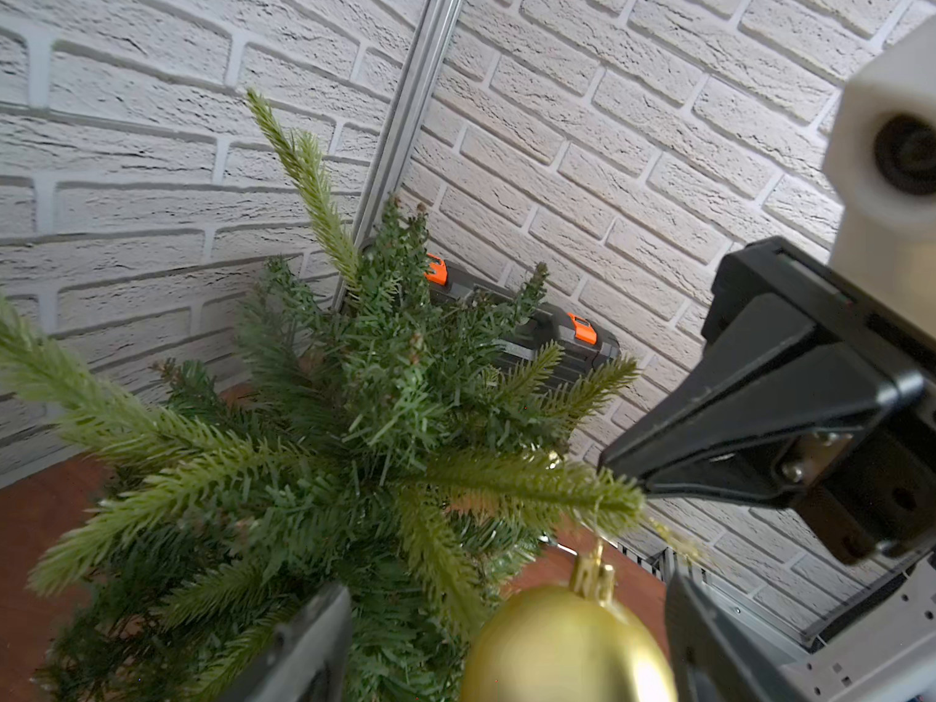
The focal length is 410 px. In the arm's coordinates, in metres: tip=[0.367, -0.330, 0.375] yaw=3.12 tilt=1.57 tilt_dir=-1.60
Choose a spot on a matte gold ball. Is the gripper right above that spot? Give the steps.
Matte gold ball: pixel (563, 656)
Going straight down, the gripper lands at: (498, 611)
Error right in the image ≈ 0.011 m
Error up in the image ≈ -0.011 m
Image right, in the arm's axes = (cos(yaw), sin(yaw)) = (cos(3.12), sin(3.12)) = (-1.000, 0.022)
Image up, in the arm's axes = (-sin(yaw), cos(yaw)) = (-0.022, -1.000)
Move = error right · image right + error up · image up = 0.011 · (-1.000, 0.022) + (-0.011) · (-0.022, -1.000) = (-0.011, 0.011) m
Target = tip + move = (0.367, -0.330) + (-0.011, 0.011) = (0.356, -0.319) m
Length of the move = √((-0.011)² + 0.011²) = 0.016 m
Lined up (within 0.02 m)? 0.016 < 0.02, so yes
